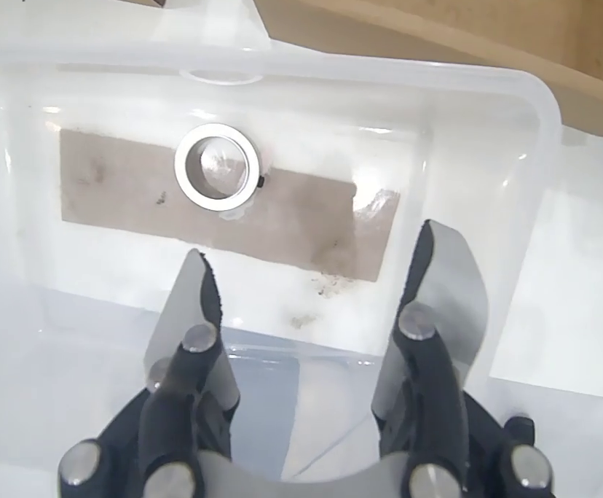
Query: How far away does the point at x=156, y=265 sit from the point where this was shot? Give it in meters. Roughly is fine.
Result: about 0.24 meters
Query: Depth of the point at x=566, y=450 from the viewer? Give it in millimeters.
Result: about 1100 millimeters
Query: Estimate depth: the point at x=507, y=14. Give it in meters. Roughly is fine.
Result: about 0.19 meters
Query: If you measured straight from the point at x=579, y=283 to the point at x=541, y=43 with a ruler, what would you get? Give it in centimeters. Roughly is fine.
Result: about 16 centimeters
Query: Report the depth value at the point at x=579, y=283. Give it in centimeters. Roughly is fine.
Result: about 23 centimeters
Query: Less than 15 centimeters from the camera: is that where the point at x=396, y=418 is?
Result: yes
